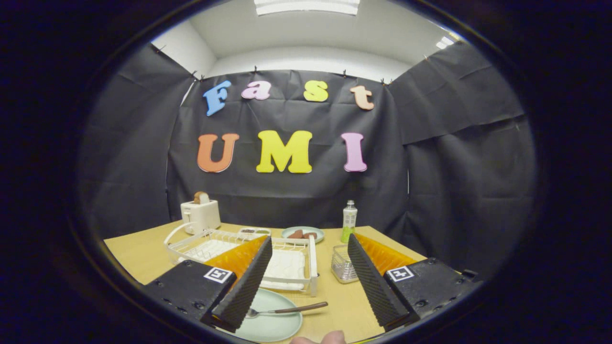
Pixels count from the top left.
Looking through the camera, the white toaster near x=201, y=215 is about 52 cm away.
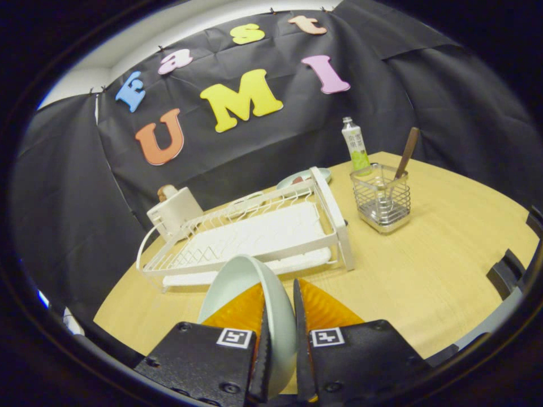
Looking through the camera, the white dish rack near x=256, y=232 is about 45 cm away.
